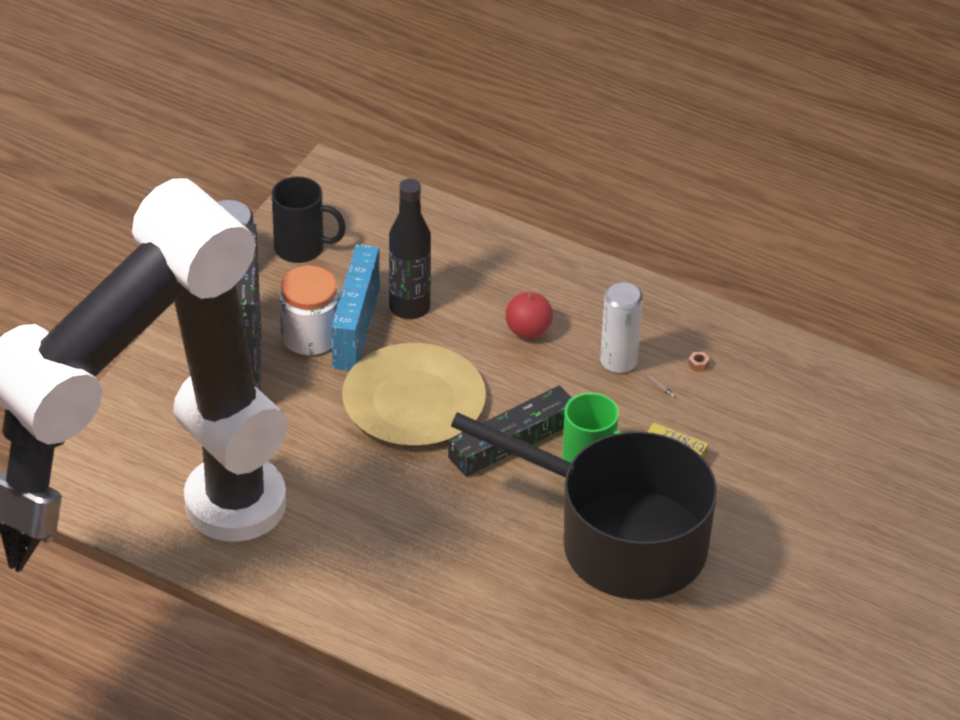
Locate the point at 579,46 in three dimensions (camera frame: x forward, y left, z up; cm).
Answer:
(562.9, -19.3, 60.9)

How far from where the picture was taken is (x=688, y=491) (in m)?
3.90

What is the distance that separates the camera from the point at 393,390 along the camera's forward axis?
13.374 ft

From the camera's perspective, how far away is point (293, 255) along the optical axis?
13.959 feet

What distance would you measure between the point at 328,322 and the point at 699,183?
56.28 inches

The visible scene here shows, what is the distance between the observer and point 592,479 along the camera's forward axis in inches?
153.75

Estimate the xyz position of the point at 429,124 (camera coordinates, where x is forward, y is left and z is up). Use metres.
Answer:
(5.455, 0.095, 0.443)

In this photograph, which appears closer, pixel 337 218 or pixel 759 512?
pixel 759 512

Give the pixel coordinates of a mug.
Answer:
(301, 220)

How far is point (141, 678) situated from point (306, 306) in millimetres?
776

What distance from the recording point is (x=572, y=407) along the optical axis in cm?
396.7

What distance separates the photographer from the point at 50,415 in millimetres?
3536

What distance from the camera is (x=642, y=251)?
5.22m

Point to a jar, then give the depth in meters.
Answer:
(308, 309), 4.063 meters

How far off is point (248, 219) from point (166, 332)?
20.0 centimetres

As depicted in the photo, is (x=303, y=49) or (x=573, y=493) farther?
(x=303, y=49)

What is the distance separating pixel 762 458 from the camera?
157.56 inches

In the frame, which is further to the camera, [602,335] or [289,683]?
[289,683]

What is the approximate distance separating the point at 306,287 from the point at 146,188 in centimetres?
130.7
